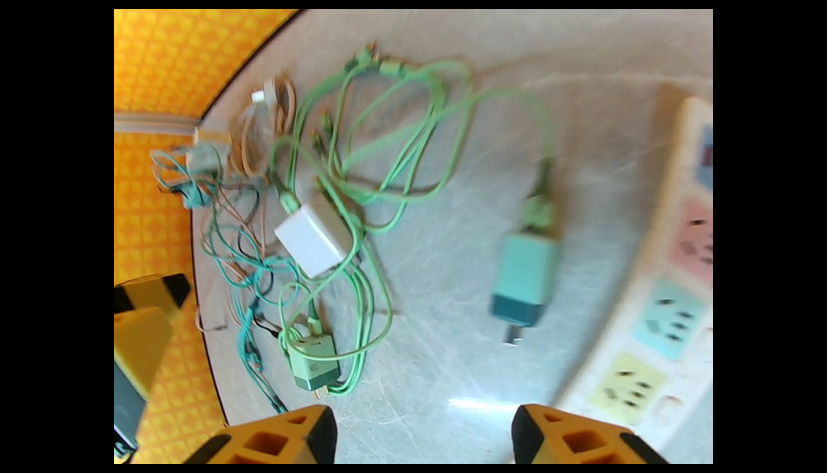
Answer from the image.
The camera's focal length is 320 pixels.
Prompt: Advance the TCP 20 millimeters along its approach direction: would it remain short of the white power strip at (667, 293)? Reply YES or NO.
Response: YES

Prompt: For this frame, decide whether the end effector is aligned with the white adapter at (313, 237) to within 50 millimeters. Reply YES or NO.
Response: NO

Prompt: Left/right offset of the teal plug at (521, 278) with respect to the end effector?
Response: 45 millimeters to the right

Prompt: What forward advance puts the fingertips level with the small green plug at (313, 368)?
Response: 122 millimeters

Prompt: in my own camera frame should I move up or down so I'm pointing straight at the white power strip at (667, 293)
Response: Up

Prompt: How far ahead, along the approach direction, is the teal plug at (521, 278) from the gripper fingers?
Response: 69 millimeters

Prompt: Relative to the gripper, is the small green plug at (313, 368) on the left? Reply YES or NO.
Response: YES

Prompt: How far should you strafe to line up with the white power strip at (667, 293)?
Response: 116 millimeters to the right

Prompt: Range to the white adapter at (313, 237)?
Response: 224 millimeters

